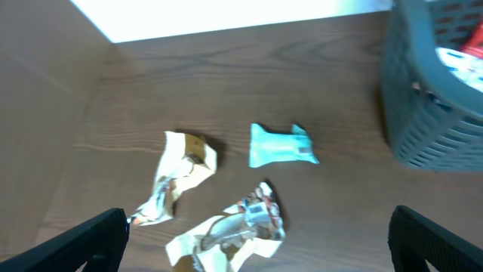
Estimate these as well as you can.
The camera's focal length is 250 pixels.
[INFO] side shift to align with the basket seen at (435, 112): 189 mm to the right
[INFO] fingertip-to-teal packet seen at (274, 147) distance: 356 mm
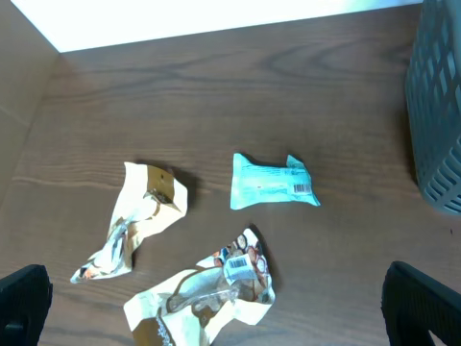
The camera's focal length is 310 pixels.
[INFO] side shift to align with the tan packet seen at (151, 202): 70 mm to the left
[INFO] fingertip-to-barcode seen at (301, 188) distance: 362 mm
